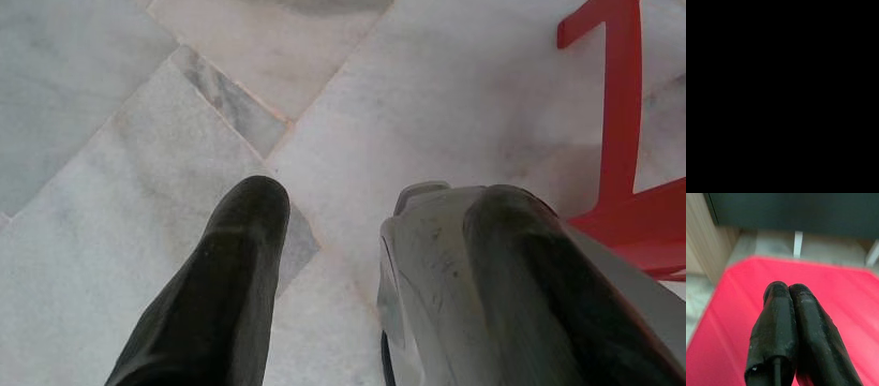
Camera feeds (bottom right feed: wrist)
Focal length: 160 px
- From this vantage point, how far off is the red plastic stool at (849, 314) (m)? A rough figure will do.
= 0.21
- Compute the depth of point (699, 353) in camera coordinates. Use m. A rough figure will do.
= 0.18
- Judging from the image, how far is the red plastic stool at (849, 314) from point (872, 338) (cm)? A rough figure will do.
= 4
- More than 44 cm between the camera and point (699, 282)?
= yep
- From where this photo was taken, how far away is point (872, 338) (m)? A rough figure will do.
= 0.19
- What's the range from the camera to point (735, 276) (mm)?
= 252
